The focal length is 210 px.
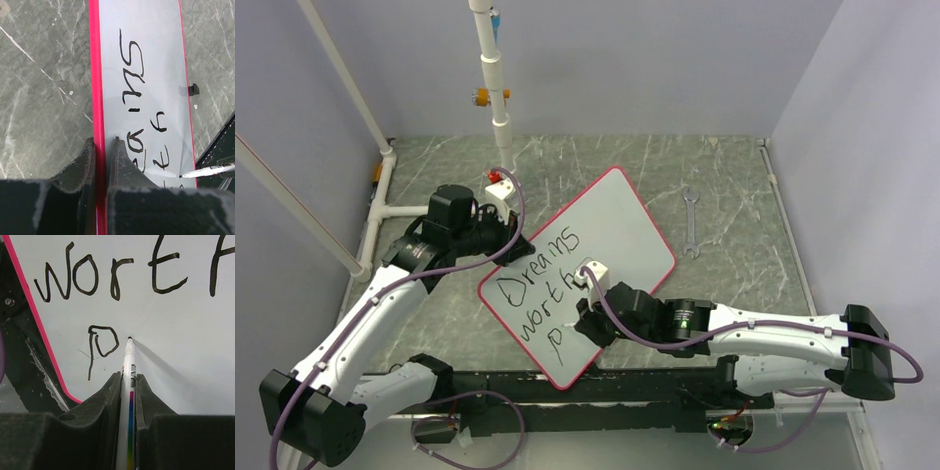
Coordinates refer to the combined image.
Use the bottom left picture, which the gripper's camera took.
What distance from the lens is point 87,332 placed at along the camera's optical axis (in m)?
0.203

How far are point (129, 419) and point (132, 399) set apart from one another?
1.5cm

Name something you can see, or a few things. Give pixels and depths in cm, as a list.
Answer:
- marker (128, 357): 16.5 cm

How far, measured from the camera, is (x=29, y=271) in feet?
0.585

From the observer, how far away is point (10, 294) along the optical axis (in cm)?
33.6

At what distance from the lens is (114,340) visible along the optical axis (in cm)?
19.9

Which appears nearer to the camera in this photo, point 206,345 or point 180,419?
point 180,419

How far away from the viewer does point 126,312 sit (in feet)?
0.579

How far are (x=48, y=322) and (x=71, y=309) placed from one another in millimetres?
32

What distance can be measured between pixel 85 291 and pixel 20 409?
0.232 m

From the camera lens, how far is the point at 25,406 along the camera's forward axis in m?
0.323

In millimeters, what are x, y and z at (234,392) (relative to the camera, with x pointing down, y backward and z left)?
(39, -197, -115)

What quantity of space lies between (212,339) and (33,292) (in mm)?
158

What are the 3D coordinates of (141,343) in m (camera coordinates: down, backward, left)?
(-0.008, -0.193, -0.022)

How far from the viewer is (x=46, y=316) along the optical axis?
0.204m

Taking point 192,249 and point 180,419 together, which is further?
point 192,249

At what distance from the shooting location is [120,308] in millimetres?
176

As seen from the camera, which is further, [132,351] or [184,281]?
[132,351]
